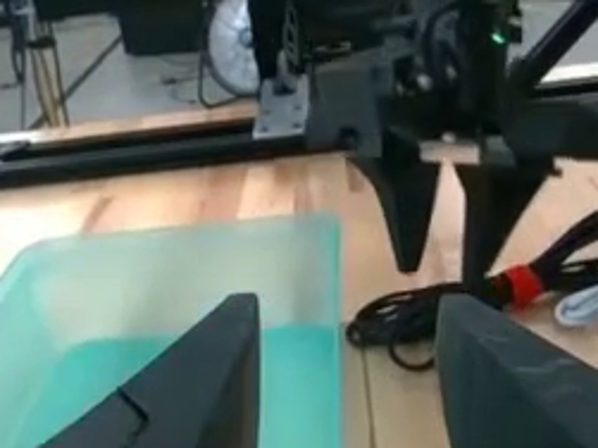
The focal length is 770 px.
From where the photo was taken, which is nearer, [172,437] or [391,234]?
[172,437]

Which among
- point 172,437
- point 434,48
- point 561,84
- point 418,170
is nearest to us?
point 172,437

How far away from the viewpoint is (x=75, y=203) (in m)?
0.677

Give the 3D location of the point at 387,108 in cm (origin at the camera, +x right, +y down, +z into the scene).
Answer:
(4.3, -5.7, 37.9)

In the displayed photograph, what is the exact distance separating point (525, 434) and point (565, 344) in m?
0.361

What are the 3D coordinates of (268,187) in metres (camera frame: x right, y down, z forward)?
(-0.027, -0.032, 0.657)

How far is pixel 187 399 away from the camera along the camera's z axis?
7.3cm

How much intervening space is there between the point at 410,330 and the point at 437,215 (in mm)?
154

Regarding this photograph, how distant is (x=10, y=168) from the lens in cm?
73.9

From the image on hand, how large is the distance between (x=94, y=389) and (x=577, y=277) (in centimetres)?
28.3

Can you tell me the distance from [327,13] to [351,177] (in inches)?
5.44

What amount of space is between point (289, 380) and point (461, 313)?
0.324 meters

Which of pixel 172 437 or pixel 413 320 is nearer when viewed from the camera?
pixel 172 437

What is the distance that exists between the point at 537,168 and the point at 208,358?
341 mm

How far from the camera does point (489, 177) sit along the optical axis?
396mm

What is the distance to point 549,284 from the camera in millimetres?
455

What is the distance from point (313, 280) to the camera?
1.540ft

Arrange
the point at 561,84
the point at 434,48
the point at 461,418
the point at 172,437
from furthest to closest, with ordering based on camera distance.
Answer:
the point at 561,84 > the point at 434,48 > the point at 461,418 > the point at 172,437

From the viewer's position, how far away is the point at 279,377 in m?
0.418

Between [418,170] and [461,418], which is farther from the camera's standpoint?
[418,170]

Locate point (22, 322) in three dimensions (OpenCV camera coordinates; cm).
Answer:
(-15.5, 5.5, 43.1)

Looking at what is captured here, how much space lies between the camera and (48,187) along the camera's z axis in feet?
2.365

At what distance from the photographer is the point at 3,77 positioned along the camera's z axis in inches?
157.38
